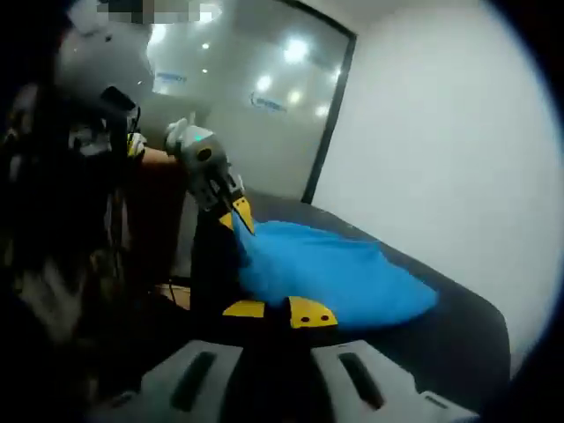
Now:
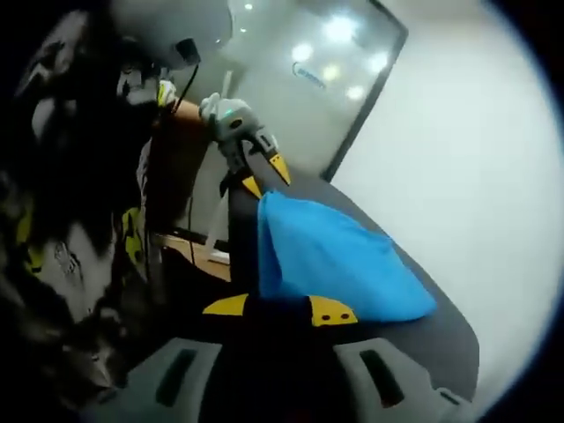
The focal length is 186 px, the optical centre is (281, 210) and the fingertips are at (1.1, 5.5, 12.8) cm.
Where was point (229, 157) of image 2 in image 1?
[199, 193]
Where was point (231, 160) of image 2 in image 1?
[202, 197]
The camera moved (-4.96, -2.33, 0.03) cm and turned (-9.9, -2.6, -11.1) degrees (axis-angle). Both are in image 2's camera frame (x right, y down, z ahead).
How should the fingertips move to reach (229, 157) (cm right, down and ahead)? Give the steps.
In image 1: (199, 193)
Lens distortion: too large to triangulate
Estimated depth ≈ 31.0 cm
Right of the camera ≈ -9.2 cm
Down from the camera ≈ -9.5 cm
From the fingertips = (right, down, depth) - fingertips = (-9.2, -9.5, 31.0) - (1.1, 5.5, 12.8) = (-10.3, -15.0, 18.2) cm
If I closed now, would that point be between the fingertips? no
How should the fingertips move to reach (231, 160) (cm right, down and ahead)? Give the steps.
In image 1: (202, 197)
Lens distortion: too large to triangulate
Estimated depth ≈ 31.0 cm
Right of the camera ≈ -8.8 cm
Down from the camera ≈ -8.8 cm
From the fingertips = (right, down, depth) - fingertips = (-8.8, -8.8, 31.0) - (1.1, 5.5, 12.8) = (-9.9, -14.3, 18.2) cm
If I closed now, would that point be between the fingertips? no
